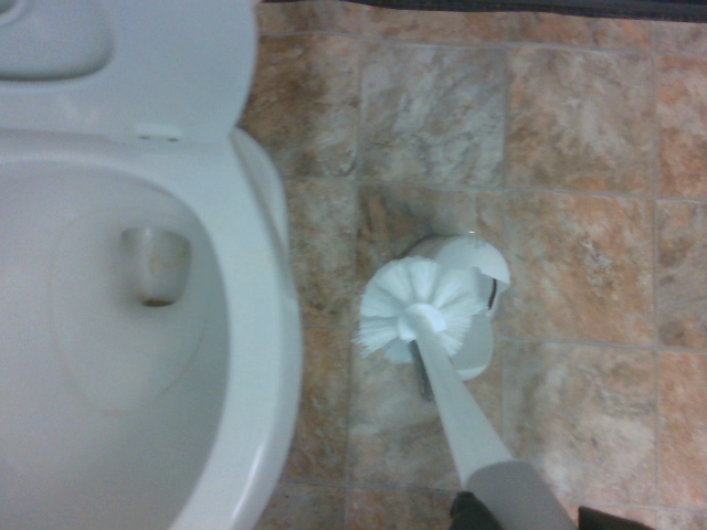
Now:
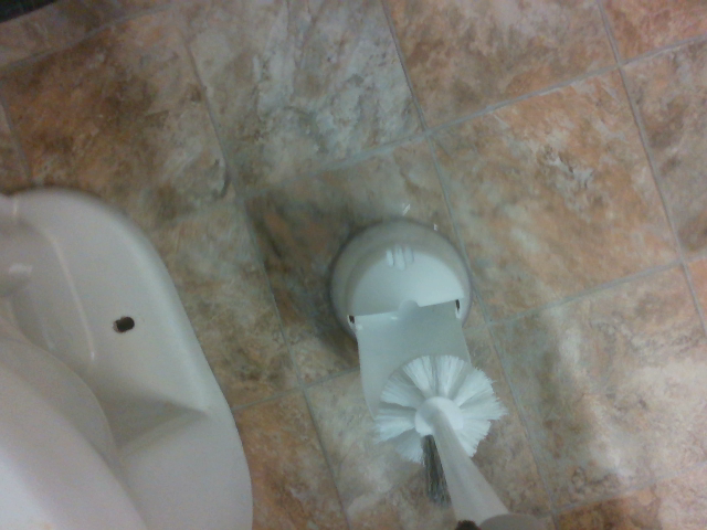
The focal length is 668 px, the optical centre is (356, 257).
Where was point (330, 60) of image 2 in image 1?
[455, 115]
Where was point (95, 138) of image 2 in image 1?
[272, 103]
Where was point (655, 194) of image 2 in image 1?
[650, 293]
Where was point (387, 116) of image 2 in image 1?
[482, 167]
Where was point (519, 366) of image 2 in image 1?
[513, 378]
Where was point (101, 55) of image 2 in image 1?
[299, 50]
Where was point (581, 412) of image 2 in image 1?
[546, 431]
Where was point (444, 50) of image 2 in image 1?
[537, 139]
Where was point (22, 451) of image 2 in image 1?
[263, 210]
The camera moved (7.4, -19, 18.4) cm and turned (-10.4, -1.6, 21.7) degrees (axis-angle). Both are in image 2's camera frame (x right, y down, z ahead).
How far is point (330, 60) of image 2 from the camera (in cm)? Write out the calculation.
Same point in image 1: (455, 115)
Lens distortion: small
Without the rotation = (455, 115) rotated by (10.4, 1.6, -21.7) degrees = (393, -49)
Disparity in y = -49 - 60 = -109 px
Pixels from centre = -49 - 257 = -306 px
Depth = (focal length × move down - pixels from centre × move ahead) / disparity = (668 × (-19) - (-306) × 18.4) / (-109) = (-12692 - (-5630.4)) / (-109) = -7061.6 / (-109) = 64.8 cm
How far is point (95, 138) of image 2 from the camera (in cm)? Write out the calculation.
Same point in image 1: (272, 103)
Lens distortion: small
Without the rotation = (272, 103) rotated by (10.4, 1.6, -21.7) degrees = (209, 14)
Disparity in y = 14 - 138 = -124 px
Pixels from centre = 14 - 257 = -243 px
Depth = (focal length × move down - pixels from centre × move ahead) / disparity = (668 × (-19) - (-243) × 18.4) / (-124) = (-12692 - (-4471.2)) / (-124) = -8220.8 / (-124) = 66.3 cm
